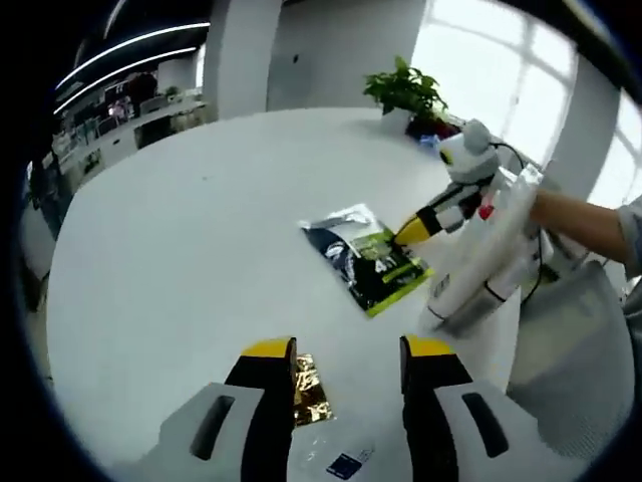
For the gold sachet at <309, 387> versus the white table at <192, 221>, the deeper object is the white table.
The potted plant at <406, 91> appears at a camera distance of 66.8 centimetres.
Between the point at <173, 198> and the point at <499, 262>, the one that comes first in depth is the point at <499, 262>.
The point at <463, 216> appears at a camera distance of 23.6 centimetres.
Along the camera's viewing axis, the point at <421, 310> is 22.3 centimetres out.
